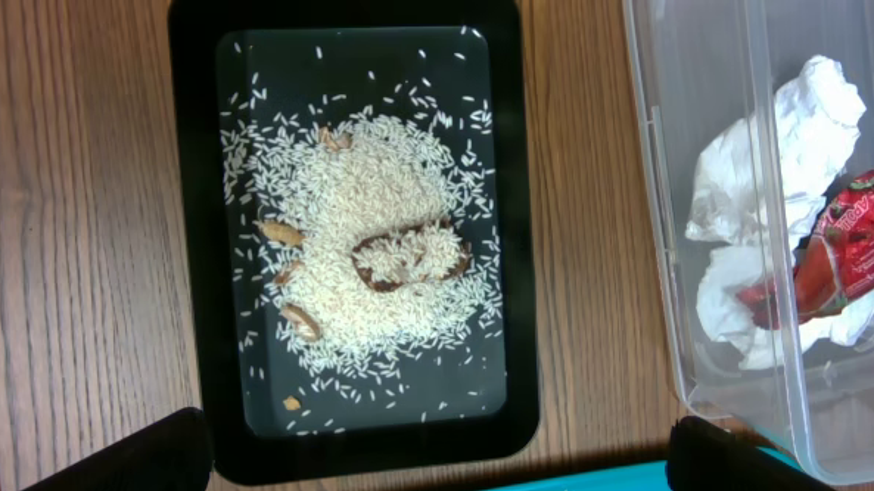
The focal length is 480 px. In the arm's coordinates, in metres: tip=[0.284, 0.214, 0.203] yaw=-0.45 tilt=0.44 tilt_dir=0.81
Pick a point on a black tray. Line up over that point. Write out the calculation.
Black tray: pixel (386, 441)
Spot straight below the gripper: (393, 309)
Error right in the image ≈ -0.005 m
Error up in the image ≈ -0.084 m
Image right, in the arm's axes = (cos(yaw), sin(yaw)) = (cos(-0.45), sin(-0.45)) = (0.900, -0.435)
Image up, in the arm's axes = (-sin(yaw), cos(yaw)) = (0.435, 0.900)
Move = error right * image right + error up * image up = -0.005 * (0.900, -0.435) + (-0.084) * (0.435, 0.900) = (-0.041, -0.073) m
Target = tip + move = (0.284, 0.214) + (-0.041, -0.073) = (0.243, 0.141) m
Length of the move = sqrt((-0.041)^2 + (-0.073)^2) = 0.084 m
Lined up before the move (within 0.02 m)? 0.084 >= 0.02, so no
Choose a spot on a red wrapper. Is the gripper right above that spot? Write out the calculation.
Red wrapper: pixel (858, 255)
Spot straight below the gripper: (393, 309)
Error right in the image ≈ 0.292 m
Error up in the image ≈ 0.037 m
Image right, in the arm's axes = (cos(yaw), sin(yaw)) = (cos(-0.45), sin(-0.45)) = (0.900, -0.435)
Image up, in the arm's axes = (-sin(yaw), cos(yaw)) = (0.435, 0.900)
Move = error right * image right + error up * image up = 0.292 * (0.900, -0.435) + 0.037 * (0.435, 0.900) = (0.279, -0.094) m
Target = tip + move = (0.284, 0.214) + (0.279, -0.094) = (0.563, 0.120) m
Length of the move = sqrt(0.279^2 + (-0.094)^2) = 0.294 m
Lined up (within 0.02 m)? 0.294 >= 0.02, so no
